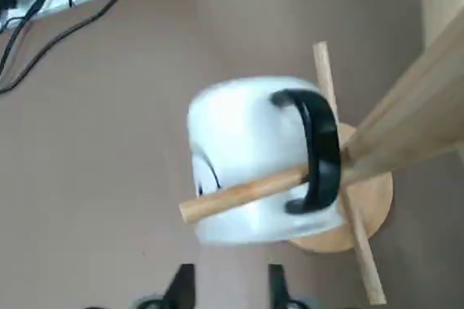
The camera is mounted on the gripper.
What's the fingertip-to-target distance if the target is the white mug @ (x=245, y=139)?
I'd put it at 69 mm.
